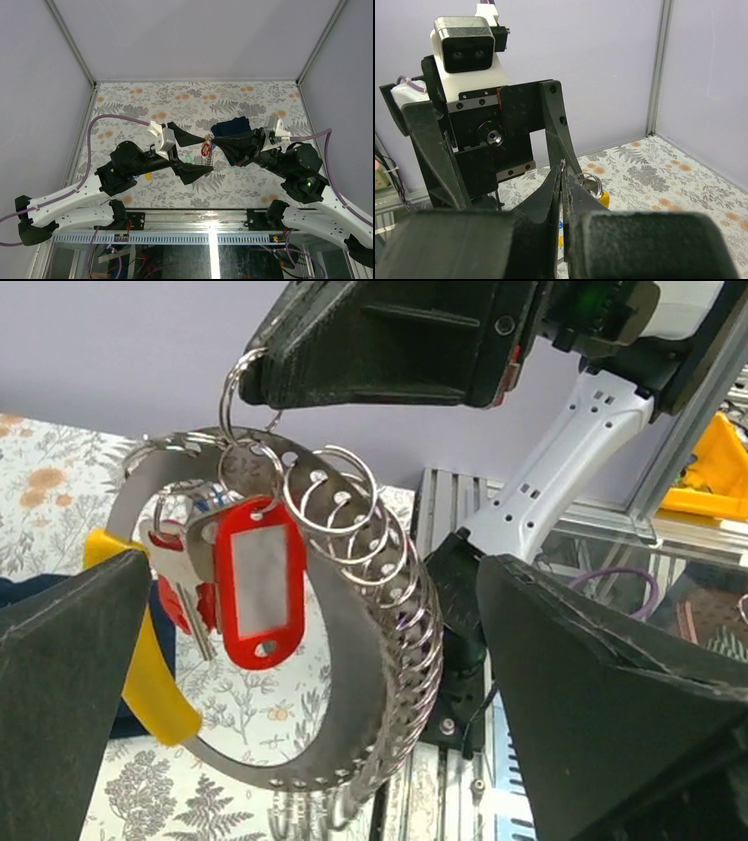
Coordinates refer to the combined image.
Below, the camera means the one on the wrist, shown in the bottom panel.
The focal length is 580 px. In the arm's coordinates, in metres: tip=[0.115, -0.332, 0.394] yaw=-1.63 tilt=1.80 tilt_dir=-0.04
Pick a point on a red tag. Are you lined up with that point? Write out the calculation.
Red tag: at (259, 577)
Spot straight below the gripper: (310, 566)
Offset right in the image: about -0.014 m
Offset up in the image: about -0.008 m
Image right, in the arm's axes = (cos(yaw), sin(yaw)) = (cos(-1.63), sin(-1.63)) = (-0.059, -0.998)
Image up, in the arm's axes = (-sin(yaw), cos(yaw)) = (0.998, -0.059)
Move = offset right * image right + offset up * image up = -0.014 * (-0.059, -0.998) + (-0.008) * (0.998, -0.059) = (-0.007, 0.014) m
New position = tip + move = (0.115, -0.332) + (-0.007, 0.014) = (0.108, -0.318) m
Distance to move = sqrt((-0.007)^2 + 0.014^2) = 0.016 m
Lined up (within 0.02 m)? 0.016 < 0.02, so yes
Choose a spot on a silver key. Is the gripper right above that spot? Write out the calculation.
Silver key: at (185, 588)
Spot straight below the gripper: (310, 566)
Offset right in the image: about -0.033 m
Offset up in the image: about -0.003 m
Image right, in the arm's axes = (cos(yaw), sin(yaw)) = (cos(-1.63), sin(-1.63)) = (-0.059, -0.998)
Image up, in the arm's axes = (-sin(yaw), cos(yaw)) = (0.998, -0.059)
Move = offset right * image right + offset up * image up = -0.033 * (-0.059, -0.998) + (-0.003) * (0.998, -0.059) = (-0.001, 0.033) m
New position = tip + move = (0.115, -0.332) + (-0.001, 0.033) = (0.114, -0.299) m
Distance to move = sqrt((-0.001)^2 + 0.033^2) = 0.033 m
Lined up (within 0.02 m)? 0.033 >= 0.02, so no
